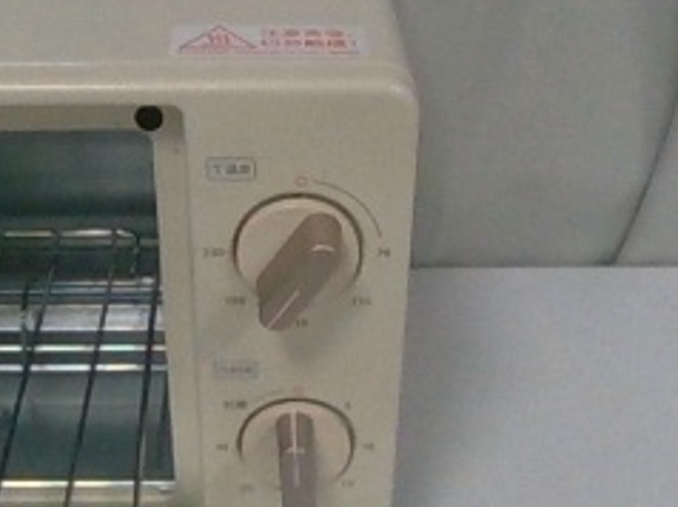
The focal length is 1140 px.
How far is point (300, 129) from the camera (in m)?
0.303
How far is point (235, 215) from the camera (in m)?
0.317
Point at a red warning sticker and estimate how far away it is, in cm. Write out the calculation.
Pixel: (195, 41)
Endpoints: (172, 39), (363, 39)
Apparent size = 363 - 172 = 191 px
Physical size ~ 5.4 cm
Distance = focal length * physical size / apparent size = 1140 * 5.4 / 191 = 32.2 cm
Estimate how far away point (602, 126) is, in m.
0.537
